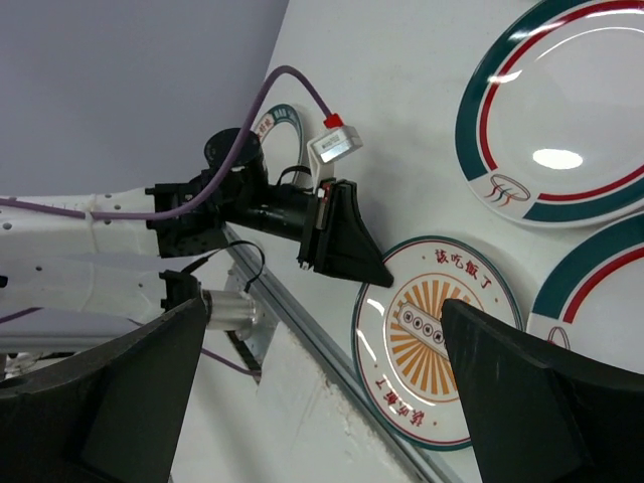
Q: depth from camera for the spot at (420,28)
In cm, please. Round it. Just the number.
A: 46
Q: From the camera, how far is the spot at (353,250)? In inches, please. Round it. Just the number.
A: 17
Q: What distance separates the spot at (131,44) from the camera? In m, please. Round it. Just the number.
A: 0.68
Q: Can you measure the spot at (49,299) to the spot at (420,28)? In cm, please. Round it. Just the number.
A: 54
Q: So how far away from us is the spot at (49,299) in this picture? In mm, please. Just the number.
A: 454
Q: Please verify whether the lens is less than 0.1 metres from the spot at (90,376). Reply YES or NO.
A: YES
